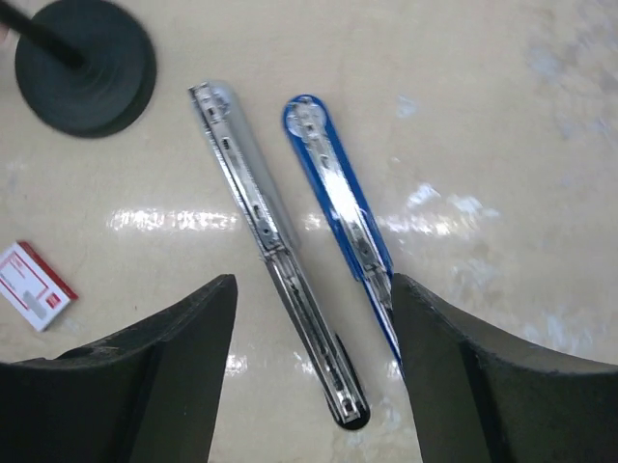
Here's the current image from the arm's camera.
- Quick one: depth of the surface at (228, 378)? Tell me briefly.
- The distance between the lens and the surface at (228, 378) is 30.6cm.
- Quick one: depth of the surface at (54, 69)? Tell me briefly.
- The distance between the lens and the surface at (54, 69) is 29.9cm.
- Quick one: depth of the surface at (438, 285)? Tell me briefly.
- The distance between the lens and the surface at (438, 285) is 29.5cm.
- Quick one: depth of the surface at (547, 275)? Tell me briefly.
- The distance between the lens and the surface at (547, 275) is 29.0cm.
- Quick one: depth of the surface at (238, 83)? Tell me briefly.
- The distance between the lens and the surface at (238, 83) is 30.6cm.
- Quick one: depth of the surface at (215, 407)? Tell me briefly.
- The distance between the lens and the surface at (215, 407) is 12.0cm.
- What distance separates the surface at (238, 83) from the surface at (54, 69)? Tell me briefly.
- From the surface at (238, 83) to the surface at (54, 69) it is 14.6cm.
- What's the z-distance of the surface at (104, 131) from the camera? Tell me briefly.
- Seen from the camera, the surface at (104, 131) lies at a depth of 30.6cm.
